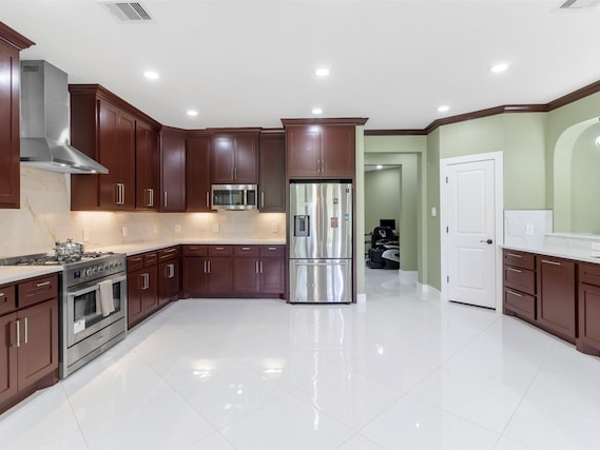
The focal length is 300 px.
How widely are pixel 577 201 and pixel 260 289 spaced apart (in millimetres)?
4387

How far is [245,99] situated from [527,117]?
3.62m

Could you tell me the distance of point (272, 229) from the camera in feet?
17.0

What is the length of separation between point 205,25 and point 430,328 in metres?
3.66

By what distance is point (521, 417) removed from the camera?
6.38 feet

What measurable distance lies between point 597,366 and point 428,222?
2759 millimetres

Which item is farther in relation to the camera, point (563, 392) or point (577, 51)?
point (577, 51)

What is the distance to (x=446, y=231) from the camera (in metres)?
4.58

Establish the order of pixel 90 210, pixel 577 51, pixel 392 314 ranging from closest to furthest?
pixel 577 51 < pixel 90 210 < pixel 392 314

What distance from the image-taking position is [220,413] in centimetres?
197

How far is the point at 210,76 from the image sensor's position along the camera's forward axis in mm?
3034

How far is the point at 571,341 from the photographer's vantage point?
3.11m

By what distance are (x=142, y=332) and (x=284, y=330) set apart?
1.59m

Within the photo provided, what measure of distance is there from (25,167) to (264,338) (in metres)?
2.83

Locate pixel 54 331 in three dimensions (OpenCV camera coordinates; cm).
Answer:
(-190, 82, 232)

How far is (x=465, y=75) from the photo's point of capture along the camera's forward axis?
3.08m

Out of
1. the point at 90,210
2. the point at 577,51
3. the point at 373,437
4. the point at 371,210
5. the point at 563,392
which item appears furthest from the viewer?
the point at 371,210

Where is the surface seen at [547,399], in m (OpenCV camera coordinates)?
(1.71, 1.21, 2.14)

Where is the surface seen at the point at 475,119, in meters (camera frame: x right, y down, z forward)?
(2.40, -1.45, 4.24)

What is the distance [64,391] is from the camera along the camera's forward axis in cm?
224

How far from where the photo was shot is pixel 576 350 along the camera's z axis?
115 inches

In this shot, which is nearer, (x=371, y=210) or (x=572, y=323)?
(x=572, y=323)

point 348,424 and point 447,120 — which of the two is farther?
point 447,120
